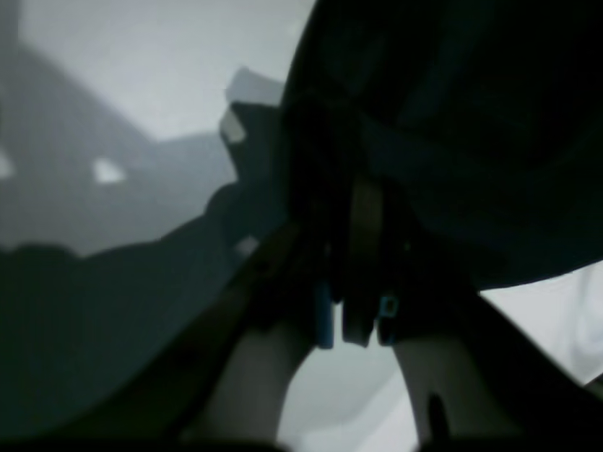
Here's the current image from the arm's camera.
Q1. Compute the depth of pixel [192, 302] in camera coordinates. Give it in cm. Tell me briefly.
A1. The distance between the lens and pixel [192, 302] is 12.8 cm.

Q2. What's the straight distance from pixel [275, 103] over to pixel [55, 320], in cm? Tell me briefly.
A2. Straight-line distance, pixel [275, 103] to pixel [55, 320]: 8.7 cm.

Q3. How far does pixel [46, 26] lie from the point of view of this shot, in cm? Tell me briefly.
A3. Pixel [46, 26] is at a depth of 10.0 cm.

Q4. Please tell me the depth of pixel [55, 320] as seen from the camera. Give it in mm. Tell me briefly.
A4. Pixel [55, 320] is at a depth of 114 mm.

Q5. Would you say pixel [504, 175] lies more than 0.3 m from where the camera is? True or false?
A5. False.

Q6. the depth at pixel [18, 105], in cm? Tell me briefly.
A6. The distance from the camera to pixel [18, 105] is 10.1 cm.

